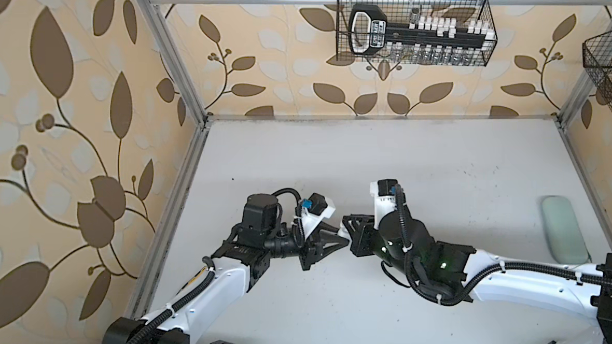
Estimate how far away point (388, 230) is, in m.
0.60
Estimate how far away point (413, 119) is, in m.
1.25
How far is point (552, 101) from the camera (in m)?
1.21
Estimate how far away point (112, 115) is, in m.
0.84
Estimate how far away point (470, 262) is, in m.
0.58
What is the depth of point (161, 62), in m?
1.06
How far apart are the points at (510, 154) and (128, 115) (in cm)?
102.7
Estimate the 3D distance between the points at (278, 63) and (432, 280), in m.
0.77
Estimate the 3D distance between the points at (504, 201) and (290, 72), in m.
0.71
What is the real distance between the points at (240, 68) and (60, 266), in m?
0.65
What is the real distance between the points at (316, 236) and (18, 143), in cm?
51.4
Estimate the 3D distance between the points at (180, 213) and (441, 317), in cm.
72.2
